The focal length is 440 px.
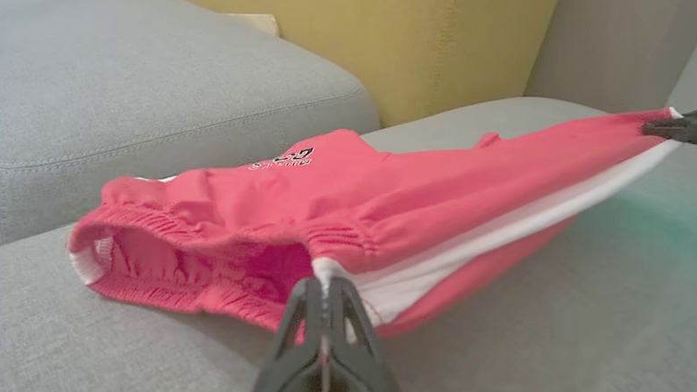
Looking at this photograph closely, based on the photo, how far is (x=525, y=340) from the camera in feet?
0.70

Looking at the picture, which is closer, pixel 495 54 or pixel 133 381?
pixel 133 381

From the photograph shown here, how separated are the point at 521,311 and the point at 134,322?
20.0cm

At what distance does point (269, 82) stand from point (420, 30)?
244mm

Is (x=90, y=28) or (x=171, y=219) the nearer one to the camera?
(x=171, y=219)

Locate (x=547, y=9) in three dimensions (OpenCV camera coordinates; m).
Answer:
(0.333, -0.311, 0.785)

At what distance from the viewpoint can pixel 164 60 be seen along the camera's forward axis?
1.952 ft

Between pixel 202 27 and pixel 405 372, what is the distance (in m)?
0.75

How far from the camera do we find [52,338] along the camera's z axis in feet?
0.62

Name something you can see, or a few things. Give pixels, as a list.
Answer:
- garment [323,209]

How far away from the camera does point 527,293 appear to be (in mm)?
244

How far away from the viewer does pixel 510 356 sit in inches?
8.06

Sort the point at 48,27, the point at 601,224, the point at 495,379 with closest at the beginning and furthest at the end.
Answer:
the point at 495,379 → the point at 601,224 → the point at 48,27

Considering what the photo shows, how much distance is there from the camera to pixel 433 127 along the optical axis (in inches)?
18.85

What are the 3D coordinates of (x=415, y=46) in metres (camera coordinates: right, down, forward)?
(0.102, -0.225, 0.702)

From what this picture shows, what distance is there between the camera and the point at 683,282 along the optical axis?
10.83 inches

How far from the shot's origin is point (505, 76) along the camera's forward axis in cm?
79.9

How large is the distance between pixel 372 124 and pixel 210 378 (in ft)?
1.93
